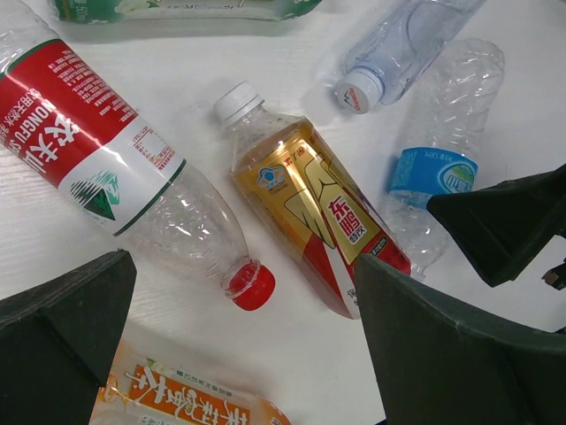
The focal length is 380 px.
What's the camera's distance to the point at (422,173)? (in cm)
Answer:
32.1 cm
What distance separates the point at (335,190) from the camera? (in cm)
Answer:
25.3 cm
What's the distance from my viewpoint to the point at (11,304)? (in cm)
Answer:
8.5 cm
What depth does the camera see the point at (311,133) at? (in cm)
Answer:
25.0 cm
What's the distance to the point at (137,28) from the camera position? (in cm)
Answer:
25.1 cm
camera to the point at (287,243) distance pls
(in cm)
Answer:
26.8 cm
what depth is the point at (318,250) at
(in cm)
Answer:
25.7 cm
